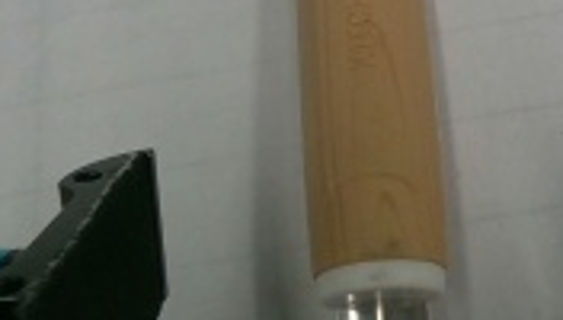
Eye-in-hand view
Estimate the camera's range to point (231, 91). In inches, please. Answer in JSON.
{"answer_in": 5.4}
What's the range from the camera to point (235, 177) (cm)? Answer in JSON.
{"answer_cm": 13.1}
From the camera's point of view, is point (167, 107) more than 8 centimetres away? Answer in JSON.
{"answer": true}
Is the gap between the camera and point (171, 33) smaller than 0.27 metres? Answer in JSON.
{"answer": true}
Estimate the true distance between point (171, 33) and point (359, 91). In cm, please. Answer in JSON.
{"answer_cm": 5.1}
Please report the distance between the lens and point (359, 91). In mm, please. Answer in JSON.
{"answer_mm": 111}
